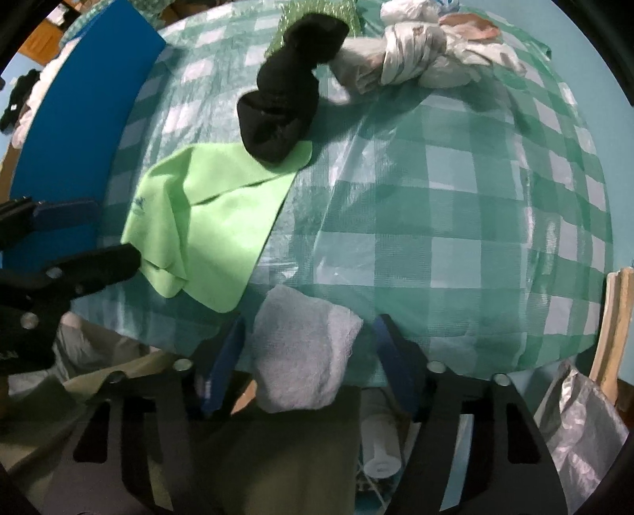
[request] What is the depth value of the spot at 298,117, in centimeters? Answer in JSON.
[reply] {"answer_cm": 12.5}
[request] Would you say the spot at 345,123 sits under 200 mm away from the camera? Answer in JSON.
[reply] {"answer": true}
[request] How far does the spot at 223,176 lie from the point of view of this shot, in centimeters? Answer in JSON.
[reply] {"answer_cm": 14.7}
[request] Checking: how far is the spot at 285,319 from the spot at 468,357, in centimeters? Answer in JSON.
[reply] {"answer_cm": 11.9}
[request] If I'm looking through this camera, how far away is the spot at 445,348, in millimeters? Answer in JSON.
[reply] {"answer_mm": 125}
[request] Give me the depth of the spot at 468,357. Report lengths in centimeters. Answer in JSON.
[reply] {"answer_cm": 12.1}
